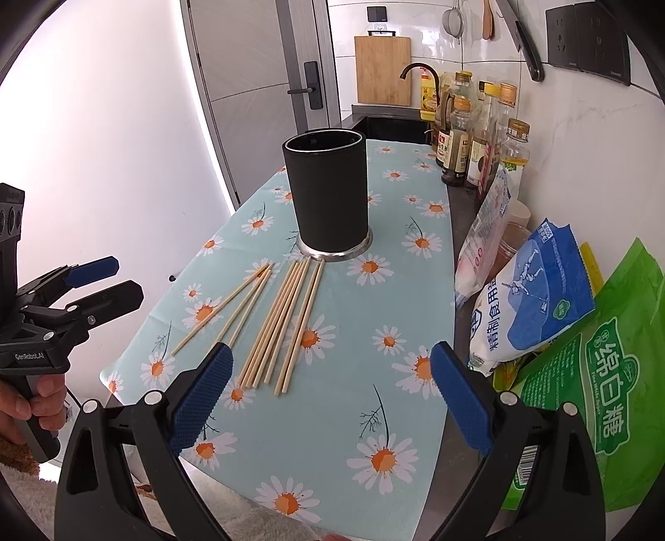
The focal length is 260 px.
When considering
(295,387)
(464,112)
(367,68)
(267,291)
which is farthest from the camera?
(367,68)

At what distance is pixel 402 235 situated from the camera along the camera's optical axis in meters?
0.395

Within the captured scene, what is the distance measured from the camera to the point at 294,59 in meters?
0.959

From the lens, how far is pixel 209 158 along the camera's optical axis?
153.9 cm

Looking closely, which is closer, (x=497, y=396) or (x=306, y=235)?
(x=497, y=396)

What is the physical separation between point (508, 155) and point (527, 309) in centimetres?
23.7

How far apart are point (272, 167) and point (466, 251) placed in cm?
152.9

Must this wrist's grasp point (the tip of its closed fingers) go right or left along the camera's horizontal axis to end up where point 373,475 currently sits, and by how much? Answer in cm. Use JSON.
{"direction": "right", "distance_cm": 3.8}

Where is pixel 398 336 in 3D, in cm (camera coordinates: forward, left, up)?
(27.7, -7.7, -6.7)

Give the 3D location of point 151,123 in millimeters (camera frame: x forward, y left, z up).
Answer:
(1011, 1045, 889)

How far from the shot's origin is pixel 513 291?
0.197m

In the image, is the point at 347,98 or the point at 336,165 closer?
the point at 336,165

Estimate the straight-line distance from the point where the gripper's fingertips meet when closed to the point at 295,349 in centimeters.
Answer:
15.8

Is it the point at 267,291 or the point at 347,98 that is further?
the point at 347,98

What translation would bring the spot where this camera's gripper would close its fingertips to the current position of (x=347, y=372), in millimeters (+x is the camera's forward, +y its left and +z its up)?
(126, -17, -64)

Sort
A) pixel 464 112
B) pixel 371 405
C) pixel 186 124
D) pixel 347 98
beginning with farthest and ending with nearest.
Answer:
pixel 186 124 → pixel 347 98 → pixel 464 112 → pixel 371 405

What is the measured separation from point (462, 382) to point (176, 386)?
104 mm

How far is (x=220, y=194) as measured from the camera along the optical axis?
1.750 meters

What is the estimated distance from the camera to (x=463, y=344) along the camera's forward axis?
0.255m

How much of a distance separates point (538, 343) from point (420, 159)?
0.600m

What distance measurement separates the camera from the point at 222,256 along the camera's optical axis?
0.408 m

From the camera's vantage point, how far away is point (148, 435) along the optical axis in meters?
0.048

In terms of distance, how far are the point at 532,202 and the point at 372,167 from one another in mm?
403

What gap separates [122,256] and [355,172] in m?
1.468

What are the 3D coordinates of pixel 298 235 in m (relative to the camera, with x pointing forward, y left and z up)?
(0.416, 0.053, 0.068)

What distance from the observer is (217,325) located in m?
0.310

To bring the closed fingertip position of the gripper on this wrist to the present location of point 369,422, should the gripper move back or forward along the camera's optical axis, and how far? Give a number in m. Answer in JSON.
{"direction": "forward", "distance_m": 0.086}
